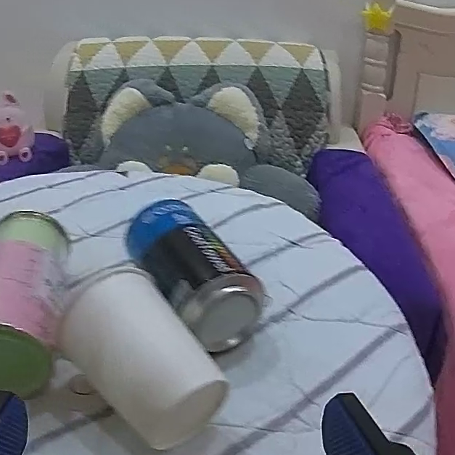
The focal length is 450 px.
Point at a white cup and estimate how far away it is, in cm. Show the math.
Position in the image: (126, 339)
Edge pixels: (96, 390), (183, 322)
Size in the image = √((183 − 96)² + (390 − 322)²) = 110 px
True size ≈ 6.0 cm
Distance = focal length × true size ÷ size in the image = 450 × 6.0 ÷ 110 = 24.5 cm
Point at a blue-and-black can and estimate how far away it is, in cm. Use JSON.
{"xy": [190, 264], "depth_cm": 27.9}
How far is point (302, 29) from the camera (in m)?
1.024
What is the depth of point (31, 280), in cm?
27.2
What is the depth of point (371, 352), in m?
0.287
